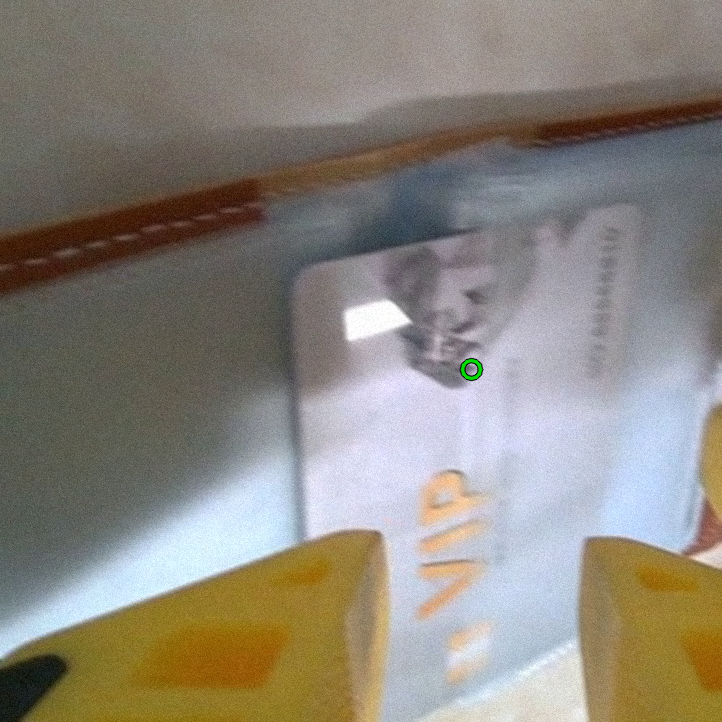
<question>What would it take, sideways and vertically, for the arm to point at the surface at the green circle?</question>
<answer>Left: 0.002 metres and up: 0.004 metres</answer>
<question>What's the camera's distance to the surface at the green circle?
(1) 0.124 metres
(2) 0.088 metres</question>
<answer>(1) 0.124 metres</answer>
